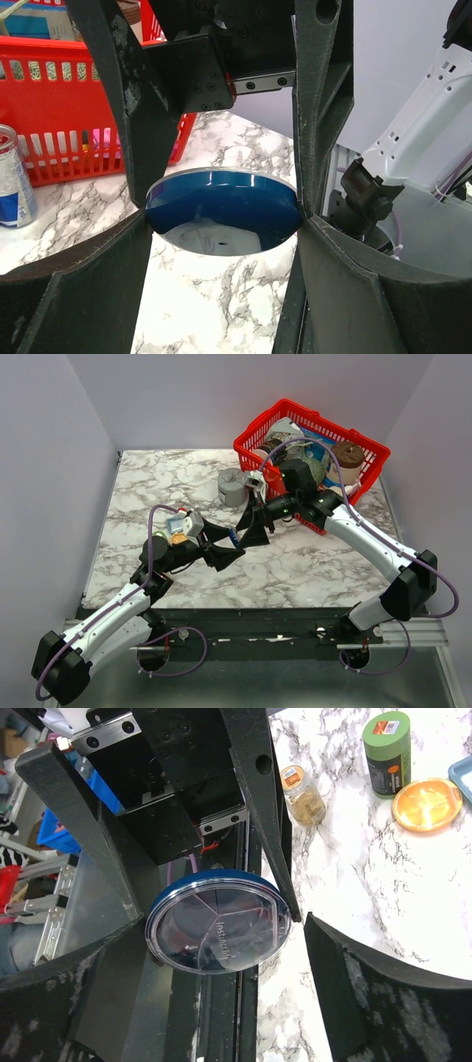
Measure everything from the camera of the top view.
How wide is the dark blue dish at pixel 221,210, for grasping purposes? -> My estimate is 2.6 in.
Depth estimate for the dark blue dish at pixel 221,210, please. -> Depth: 4.4 in.
